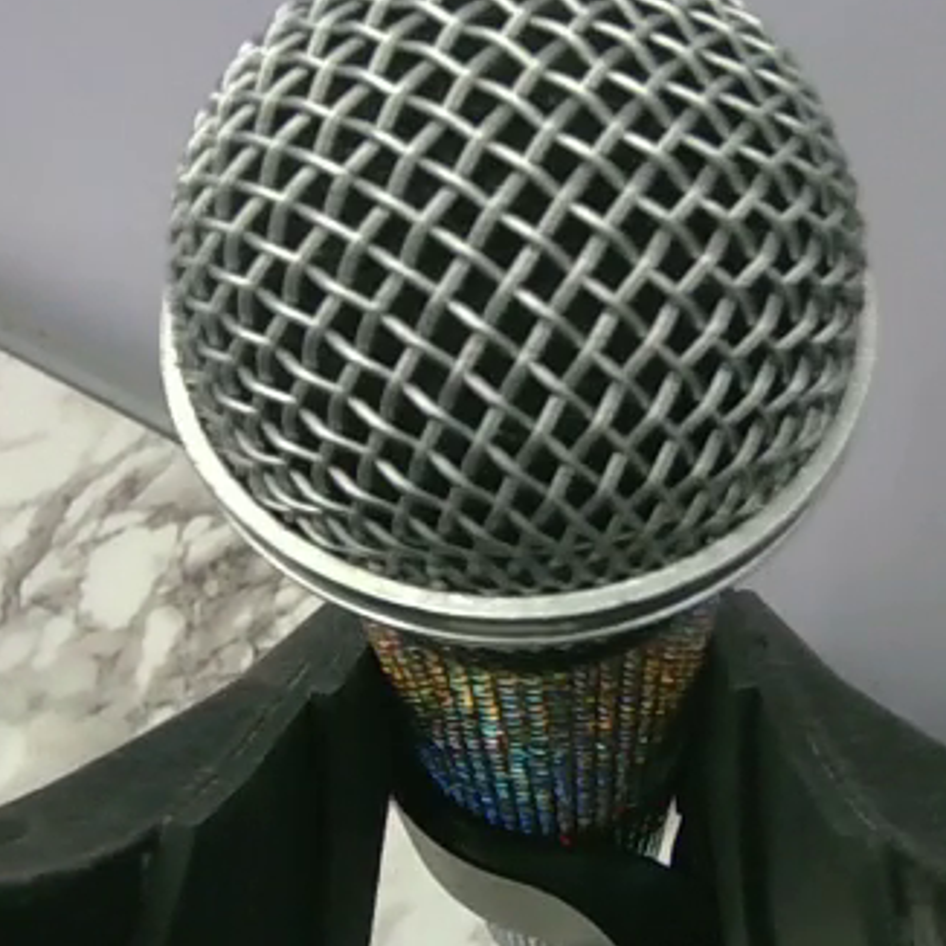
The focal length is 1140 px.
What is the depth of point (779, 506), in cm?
8.5
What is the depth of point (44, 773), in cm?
48.5
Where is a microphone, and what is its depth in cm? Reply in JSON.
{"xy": [517, 320], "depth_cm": 7.3}
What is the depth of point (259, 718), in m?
0.099
